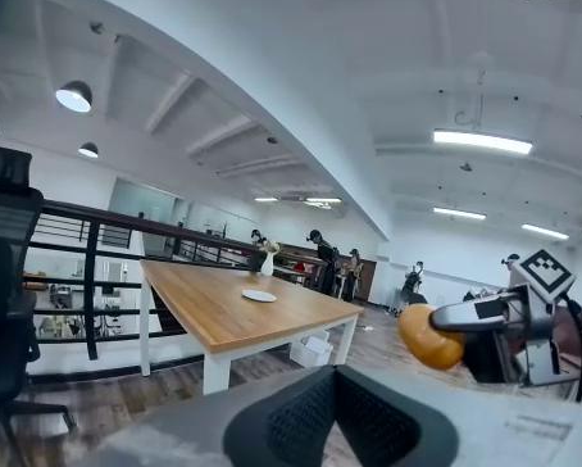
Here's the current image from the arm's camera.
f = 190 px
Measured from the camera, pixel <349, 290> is 522 cm away.
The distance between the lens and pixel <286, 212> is 682 cm.
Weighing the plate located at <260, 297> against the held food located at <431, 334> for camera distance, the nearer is the held food.
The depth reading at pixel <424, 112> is 234 cm.
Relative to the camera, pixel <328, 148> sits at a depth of 249 cm.
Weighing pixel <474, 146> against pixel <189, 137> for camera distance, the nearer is pixel <474, 146>.
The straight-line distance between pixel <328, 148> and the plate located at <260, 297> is 225 cm.
